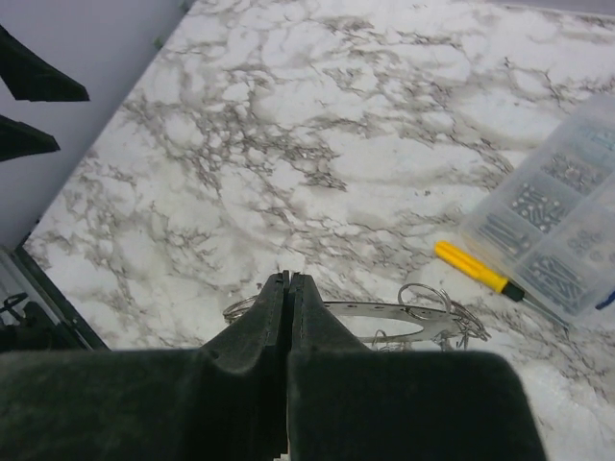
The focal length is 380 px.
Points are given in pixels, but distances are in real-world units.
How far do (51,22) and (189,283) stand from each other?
0.56 metres

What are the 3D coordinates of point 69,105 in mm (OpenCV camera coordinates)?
(-485, -258, 749)

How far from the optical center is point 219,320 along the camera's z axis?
509mm

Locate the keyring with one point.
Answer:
(384,309)

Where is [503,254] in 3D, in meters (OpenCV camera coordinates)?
(0.190, 0.020, 0.370)

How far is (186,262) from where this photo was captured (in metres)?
0.56

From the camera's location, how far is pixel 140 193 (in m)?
0.65

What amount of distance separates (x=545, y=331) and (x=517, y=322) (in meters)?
0.03

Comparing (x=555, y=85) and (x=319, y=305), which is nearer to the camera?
(x=319, y=305)

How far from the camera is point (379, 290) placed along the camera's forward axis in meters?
0.44

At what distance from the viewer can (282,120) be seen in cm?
58.4

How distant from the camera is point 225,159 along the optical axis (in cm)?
60.2

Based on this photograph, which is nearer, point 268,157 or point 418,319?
point 418,319

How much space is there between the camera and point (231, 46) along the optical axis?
694mm

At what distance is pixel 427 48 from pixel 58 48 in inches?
26.15

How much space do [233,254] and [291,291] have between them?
0.43 metres

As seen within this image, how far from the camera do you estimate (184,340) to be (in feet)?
1.71
